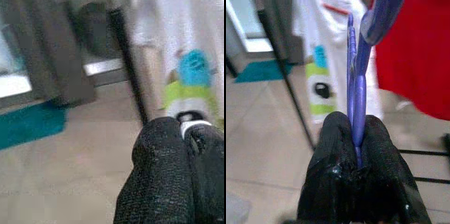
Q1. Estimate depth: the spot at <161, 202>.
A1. 5.9 cm

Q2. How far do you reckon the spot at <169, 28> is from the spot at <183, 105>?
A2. 17.3 cm

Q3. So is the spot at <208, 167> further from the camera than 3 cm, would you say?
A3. Yep

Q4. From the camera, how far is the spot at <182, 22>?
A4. 58.3 cm

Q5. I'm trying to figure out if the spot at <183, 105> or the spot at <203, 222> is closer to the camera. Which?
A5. The spot at <203, 222>

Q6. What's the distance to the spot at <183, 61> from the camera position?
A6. 62.8 cm

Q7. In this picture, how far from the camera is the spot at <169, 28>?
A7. 60.7 cm

